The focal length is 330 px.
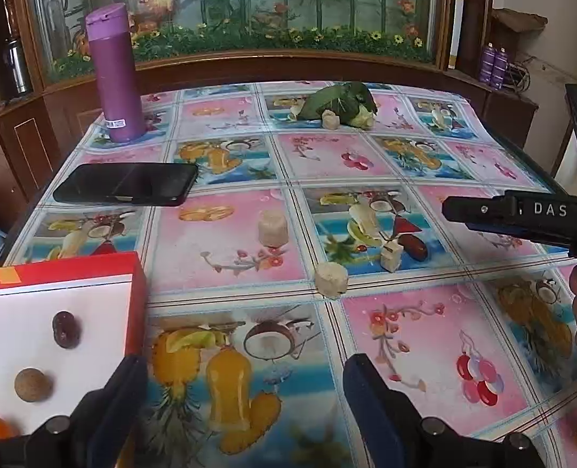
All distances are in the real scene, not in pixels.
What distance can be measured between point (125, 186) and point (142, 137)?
179 mm

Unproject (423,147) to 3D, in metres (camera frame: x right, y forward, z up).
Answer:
(0.218, 0.482, 0.142)

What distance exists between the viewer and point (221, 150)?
1.384 feet

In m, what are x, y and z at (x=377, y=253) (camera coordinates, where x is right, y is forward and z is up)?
(0.080, 0.286, -0.016)

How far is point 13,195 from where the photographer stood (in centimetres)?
111.7

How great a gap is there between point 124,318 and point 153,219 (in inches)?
5.21

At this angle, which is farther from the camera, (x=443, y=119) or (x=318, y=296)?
(x=443, y=119)

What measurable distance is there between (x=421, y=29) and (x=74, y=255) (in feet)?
5.343

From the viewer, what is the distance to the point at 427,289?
0.255 meters

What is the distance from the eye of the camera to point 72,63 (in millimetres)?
1039

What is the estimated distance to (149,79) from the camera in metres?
1.118

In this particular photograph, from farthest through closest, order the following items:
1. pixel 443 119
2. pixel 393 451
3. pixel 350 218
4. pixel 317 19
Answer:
pixel 317 19 > pixel 443 119 > pixel 350 218 > pixel 393 451

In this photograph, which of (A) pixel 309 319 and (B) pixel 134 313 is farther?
(A) pixel 309 319

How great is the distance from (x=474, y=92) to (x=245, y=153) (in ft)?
4.607

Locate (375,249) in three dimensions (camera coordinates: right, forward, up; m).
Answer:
(0.079, 0.290, -0.013)

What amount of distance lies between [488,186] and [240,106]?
42.2 centimetres

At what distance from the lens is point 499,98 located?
1238mm

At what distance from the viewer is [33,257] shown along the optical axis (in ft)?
0.816

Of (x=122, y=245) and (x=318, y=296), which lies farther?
(x=122, y=245)

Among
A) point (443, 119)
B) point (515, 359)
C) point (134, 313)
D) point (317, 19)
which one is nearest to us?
point (134, 313)

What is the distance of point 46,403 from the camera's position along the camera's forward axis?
14.0 cm

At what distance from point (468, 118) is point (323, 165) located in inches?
17.30

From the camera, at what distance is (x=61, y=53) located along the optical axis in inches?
39.66
